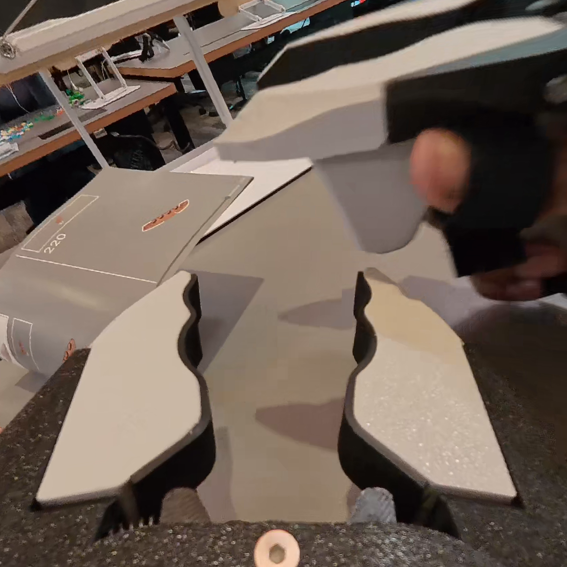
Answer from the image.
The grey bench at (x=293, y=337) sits 22.5 cm from the camera.
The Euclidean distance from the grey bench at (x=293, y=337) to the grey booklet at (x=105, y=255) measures 11.5 cm.
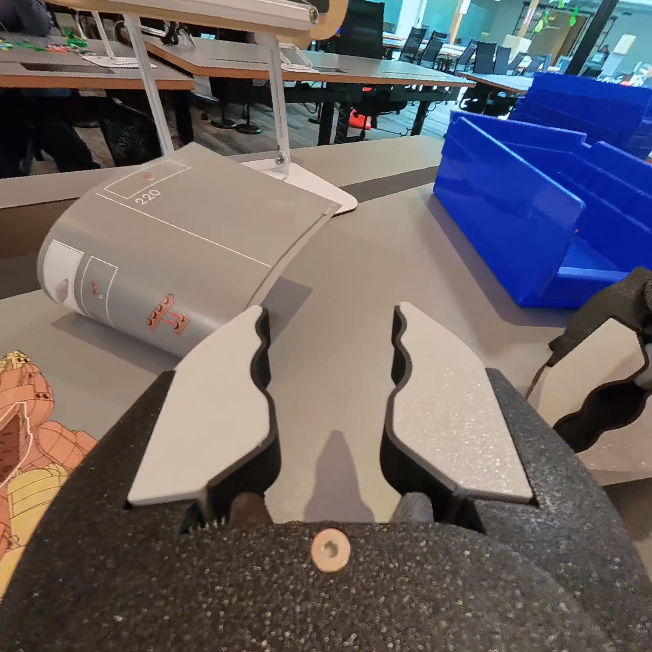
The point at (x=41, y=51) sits 126.2 cm from the camera.
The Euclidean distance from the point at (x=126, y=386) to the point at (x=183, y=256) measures 7.9 cm.
